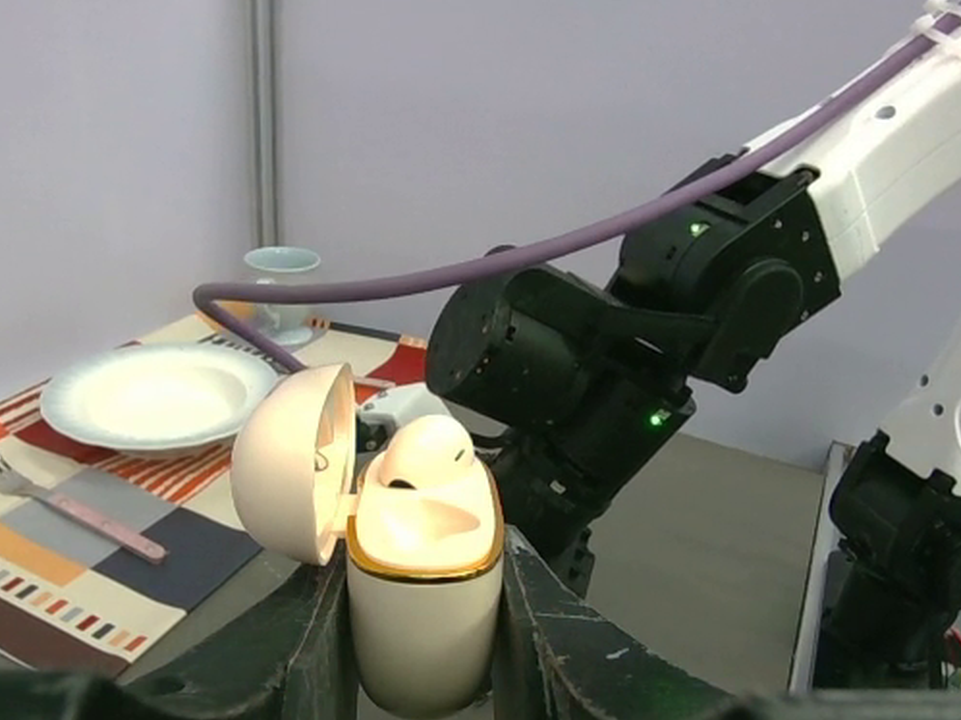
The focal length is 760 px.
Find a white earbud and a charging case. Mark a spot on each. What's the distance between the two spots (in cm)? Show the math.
White earbud: pixel (431, 454), depth ≈ 11.4 cm
Charging case: pixel (425, 547), depth ≈ 10.1 cm
Gap across the image ≈ 1.2 cm
Depth gap = 11.4 - 10.1 = 1.3 cm
Total distance = √(gap across the image² + depth gap²) = √(1.2² + 1.3²) = 1.8 cm
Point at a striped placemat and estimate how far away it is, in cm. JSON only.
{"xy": [39, 589], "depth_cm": 50.9}
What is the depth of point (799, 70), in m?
0.651
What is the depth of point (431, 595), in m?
0.097
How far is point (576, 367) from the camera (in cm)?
31.2
